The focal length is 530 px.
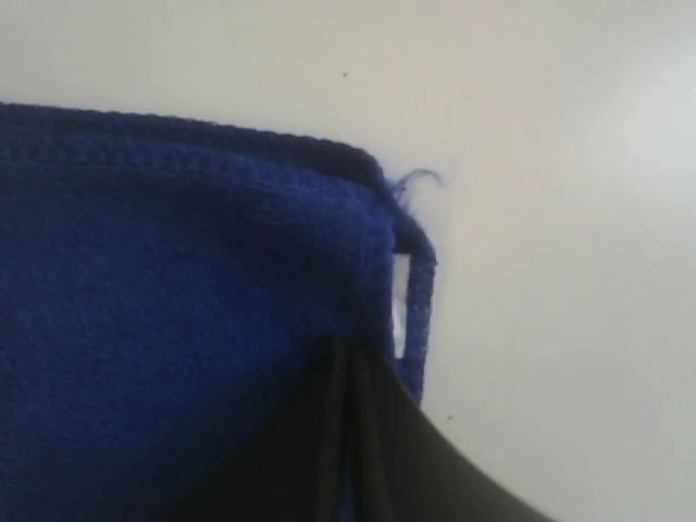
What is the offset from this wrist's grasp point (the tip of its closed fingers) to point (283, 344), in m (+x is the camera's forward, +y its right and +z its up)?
(0.001, -0.014, 0.008)

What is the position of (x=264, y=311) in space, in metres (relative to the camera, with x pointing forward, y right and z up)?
(0.121, -0.019, -0.016)

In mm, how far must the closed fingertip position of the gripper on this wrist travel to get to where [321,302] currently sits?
18

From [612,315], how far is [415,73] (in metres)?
0.08

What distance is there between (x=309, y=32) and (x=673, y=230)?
0.10 metres

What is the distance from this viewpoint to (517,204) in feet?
0.43

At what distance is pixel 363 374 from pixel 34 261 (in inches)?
2.93

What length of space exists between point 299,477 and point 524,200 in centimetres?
9.0

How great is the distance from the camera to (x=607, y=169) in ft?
0.44

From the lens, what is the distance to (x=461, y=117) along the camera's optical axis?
0.13m

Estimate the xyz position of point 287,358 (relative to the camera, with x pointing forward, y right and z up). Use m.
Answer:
(0.121, -0.013, -0.027)

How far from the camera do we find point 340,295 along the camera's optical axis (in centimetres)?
12.0

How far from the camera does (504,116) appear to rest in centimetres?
13.2

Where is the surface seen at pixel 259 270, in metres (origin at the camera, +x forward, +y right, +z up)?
(0.121, -0.020, -0.007)

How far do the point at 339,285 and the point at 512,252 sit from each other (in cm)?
4.5

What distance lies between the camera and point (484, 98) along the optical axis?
0.13 meters

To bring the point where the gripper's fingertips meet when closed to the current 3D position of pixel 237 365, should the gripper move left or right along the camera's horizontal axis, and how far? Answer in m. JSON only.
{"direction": "left", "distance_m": 0.024}

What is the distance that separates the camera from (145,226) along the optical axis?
11.9 cm

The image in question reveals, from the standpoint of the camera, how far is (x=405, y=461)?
7.2 centimetres

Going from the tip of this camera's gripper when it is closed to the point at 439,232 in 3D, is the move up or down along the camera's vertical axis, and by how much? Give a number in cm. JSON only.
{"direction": "up", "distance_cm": 3.4}

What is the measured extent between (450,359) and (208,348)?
2.27 inches

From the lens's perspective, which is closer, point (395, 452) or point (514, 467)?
point (395, 452)

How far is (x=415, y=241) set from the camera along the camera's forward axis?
12.7 cm
